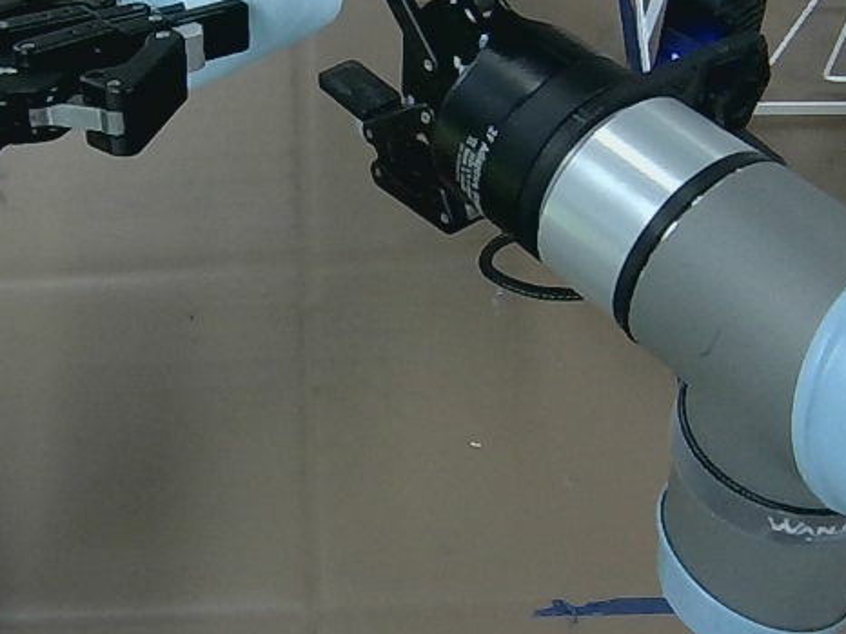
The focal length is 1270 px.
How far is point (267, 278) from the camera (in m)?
0.88
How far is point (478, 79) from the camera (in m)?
0.46
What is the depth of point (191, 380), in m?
0.86
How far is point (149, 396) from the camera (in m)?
0.85
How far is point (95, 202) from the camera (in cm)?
91.4
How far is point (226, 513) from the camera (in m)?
0.81
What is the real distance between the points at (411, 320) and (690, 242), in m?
0.47
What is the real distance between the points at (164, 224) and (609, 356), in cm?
32.1
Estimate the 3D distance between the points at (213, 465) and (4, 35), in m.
0.41
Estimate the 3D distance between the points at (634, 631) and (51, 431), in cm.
39.2
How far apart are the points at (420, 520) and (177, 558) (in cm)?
15.6
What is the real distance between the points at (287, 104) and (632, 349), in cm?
30.5
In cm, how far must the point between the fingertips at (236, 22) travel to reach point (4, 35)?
10.3
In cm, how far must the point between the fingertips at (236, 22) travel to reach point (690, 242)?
22.9
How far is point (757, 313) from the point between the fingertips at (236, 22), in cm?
25.9
